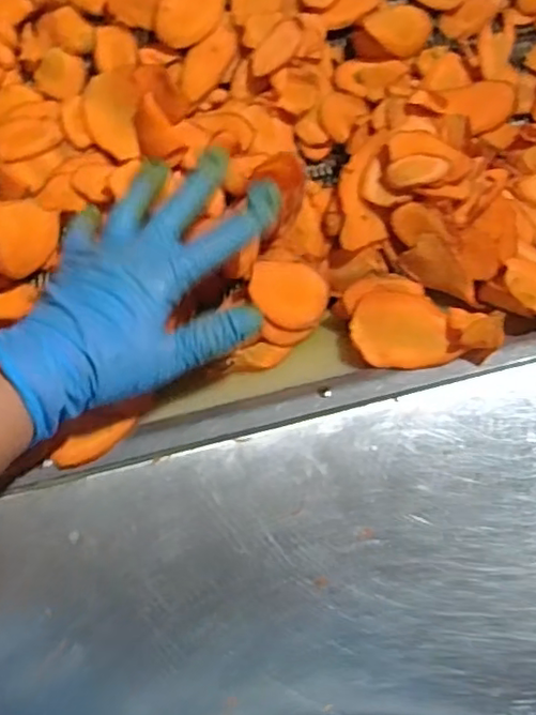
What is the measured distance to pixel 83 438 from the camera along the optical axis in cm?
37.7

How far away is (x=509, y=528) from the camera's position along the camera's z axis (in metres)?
0.37

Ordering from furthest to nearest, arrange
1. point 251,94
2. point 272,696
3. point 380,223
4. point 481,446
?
point 251,94 > point 380,223 > point 481,446 > point 272,696

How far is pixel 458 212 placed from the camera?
0.42 m

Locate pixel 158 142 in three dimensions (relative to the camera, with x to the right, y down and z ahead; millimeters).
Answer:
(-73, -144, 457)

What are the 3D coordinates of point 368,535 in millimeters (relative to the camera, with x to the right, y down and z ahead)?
(56, 99, 368)

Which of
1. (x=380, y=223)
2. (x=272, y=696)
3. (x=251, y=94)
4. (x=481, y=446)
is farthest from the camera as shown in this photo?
(x=251, y=94)

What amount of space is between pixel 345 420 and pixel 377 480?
1.50 inches

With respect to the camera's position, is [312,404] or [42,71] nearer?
[312,404]

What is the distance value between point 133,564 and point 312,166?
29.9 cm

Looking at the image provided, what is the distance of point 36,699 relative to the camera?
34.5 centimetres

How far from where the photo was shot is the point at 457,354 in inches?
15.55

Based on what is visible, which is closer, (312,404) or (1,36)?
(312,404)

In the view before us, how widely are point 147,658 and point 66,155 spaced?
32.6cm

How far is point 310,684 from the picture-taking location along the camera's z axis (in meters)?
0.35

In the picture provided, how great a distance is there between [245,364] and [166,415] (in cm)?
5.7

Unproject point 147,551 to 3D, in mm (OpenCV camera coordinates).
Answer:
(-65, 105, 361)

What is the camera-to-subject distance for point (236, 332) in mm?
365

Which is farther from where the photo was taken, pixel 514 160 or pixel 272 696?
pixel 514 160

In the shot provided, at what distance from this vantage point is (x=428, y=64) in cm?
48.8

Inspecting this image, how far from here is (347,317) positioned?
40.8 cm

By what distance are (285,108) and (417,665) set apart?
0.37 meters

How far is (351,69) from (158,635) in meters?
0.40
